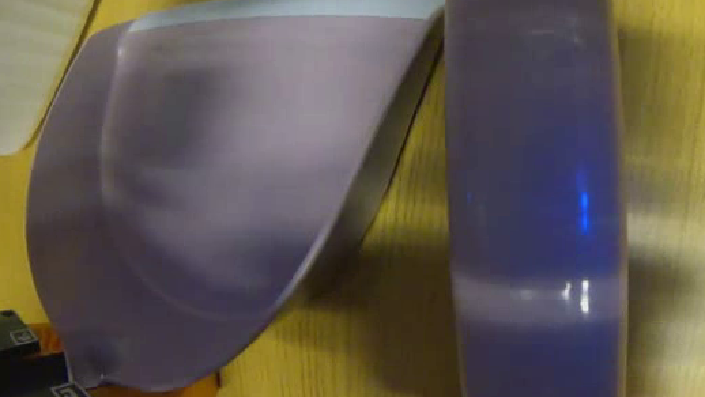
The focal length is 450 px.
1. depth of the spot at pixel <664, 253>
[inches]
In this image, the depth of the spot at pixel <664, 253> is roughly 4 in.
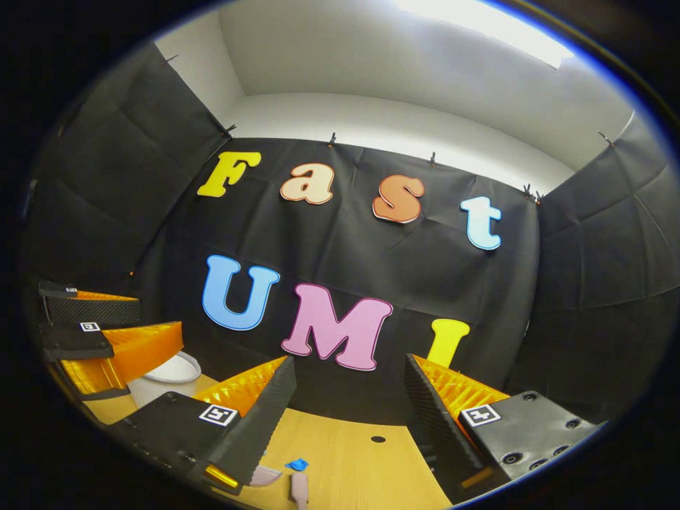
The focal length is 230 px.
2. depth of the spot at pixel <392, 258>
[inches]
In this image, the depth of the spot at pixel <392, 258> is roughly 28 in.
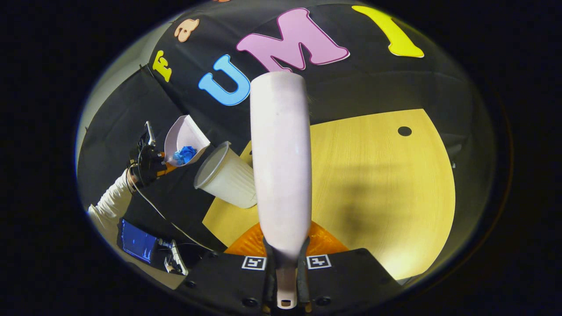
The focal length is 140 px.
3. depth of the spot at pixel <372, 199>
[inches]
In this image, the depth of the spot at pixel <372, 199> is roughly 12 in.
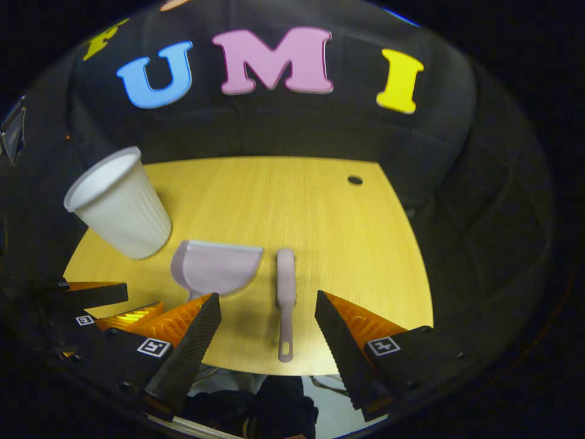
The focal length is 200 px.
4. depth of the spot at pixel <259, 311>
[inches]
In this image, the depth of the spot at pixel <259, 311> is roughly 13 in.
